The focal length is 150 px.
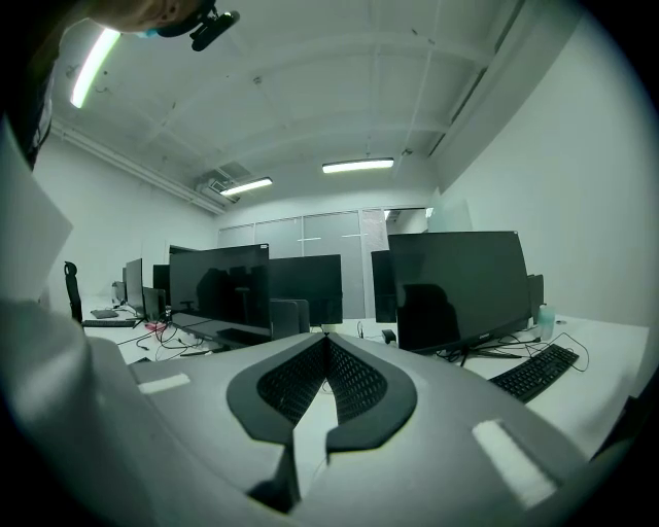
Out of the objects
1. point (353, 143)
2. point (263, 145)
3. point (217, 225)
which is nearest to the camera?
point (263, 145)

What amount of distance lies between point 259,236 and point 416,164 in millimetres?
3843

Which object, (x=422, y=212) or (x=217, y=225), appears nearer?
(x=422, y=212)

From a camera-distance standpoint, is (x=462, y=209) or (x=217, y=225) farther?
(x=217, y=225)

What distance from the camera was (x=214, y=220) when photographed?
11.601ft

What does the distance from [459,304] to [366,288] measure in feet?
8.104

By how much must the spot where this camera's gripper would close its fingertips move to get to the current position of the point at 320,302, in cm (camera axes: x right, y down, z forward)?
(-4.0, 17.2, 68.6)

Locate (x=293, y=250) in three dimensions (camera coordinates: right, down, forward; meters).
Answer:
(-0.725, -0.168, 3.099)

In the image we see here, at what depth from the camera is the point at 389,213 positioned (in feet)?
10.080

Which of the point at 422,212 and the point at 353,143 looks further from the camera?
the point at 422,212

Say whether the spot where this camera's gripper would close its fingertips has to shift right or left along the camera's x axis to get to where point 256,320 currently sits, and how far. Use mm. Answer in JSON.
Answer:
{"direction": "left", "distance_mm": 230}

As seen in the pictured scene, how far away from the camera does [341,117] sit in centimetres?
202.6

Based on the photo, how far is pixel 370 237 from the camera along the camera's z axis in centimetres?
290.8

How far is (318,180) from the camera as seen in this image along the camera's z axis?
3.174 m

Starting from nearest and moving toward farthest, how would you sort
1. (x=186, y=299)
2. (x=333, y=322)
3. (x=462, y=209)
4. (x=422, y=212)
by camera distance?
(x=186, y=299), (x=333, y=322), (x=462, y=209), (x=422, y=212)

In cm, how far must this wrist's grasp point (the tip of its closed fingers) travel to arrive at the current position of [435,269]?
45.4

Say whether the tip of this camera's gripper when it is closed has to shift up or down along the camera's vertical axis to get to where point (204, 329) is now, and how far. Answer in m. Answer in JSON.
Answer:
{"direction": "down", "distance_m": 0.236}

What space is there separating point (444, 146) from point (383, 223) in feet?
6.621

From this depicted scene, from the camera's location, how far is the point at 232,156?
2.381m

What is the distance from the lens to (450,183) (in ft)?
7.536

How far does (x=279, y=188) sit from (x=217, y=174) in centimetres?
152.9

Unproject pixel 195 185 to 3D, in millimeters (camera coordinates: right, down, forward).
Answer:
(-3142, -1708, 2763)

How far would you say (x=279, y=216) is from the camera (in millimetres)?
3242

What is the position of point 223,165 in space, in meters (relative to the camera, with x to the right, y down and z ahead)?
(-2.340, -2.074, 2.748)

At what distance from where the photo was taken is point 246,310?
46.7cm

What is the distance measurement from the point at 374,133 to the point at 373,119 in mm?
301

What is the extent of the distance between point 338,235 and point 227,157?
2.708m
